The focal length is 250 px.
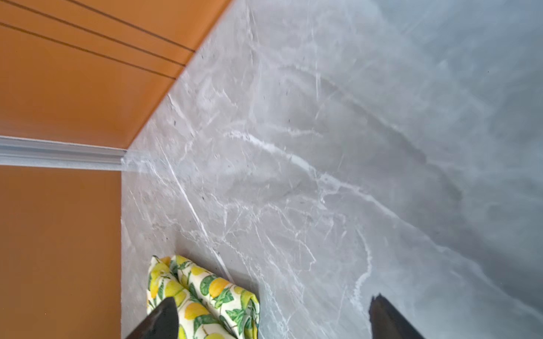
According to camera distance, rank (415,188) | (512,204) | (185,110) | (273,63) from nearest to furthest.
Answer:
1. (512,204)
2. (415,188)
3. (273,63)
4. (185,110)

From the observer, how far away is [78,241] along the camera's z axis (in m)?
0.555

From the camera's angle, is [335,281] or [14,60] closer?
[335,281]

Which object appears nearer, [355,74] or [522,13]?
[522,13]

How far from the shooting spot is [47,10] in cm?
29.0

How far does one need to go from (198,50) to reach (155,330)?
12.39 inches

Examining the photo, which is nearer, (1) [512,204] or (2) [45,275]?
(1) [512,204]

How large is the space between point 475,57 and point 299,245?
138 millimetres

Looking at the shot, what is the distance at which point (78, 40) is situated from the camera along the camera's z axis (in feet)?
1.096

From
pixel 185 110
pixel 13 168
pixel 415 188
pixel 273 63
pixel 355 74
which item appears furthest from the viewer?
pixel 13 168

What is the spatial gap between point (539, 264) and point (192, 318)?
0.229m

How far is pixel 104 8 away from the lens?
29.9 centimetres

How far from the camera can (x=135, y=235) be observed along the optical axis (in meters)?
0.479

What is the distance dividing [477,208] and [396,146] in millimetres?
43

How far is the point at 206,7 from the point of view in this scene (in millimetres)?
318

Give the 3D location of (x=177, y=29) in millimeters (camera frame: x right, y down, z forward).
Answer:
(-129, -179, 342)

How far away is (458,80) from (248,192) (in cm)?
16.4

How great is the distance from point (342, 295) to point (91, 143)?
659 mm

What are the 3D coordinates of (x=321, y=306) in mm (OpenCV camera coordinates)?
(32, 82, 160)

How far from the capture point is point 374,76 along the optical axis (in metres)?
0.143

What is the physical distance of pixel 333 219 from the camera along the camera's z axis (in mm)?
157

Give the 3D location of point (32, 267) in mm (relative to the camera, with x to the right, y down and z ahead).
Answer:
(-474, 182, 500)

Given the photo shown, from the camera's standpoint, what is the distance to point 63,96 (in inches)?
17.02
